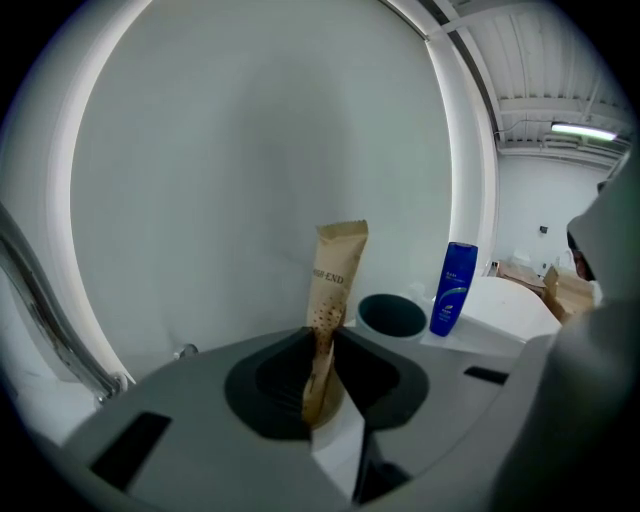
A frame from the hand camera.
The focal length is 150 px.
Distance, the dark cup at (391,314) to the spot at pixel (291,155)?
roughly 30.5 centimeters

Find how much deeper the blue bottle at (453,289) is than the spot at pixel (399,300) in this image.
roughly 2.9 centimeters

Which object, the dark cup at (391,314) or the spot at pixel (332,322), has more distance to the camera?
the dark cup at (391,314)

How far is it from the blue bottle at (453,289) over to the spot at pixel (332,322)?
roughly 24.4 centimeters

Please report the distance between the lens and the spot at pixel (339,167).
roughly 30.0 centimeters

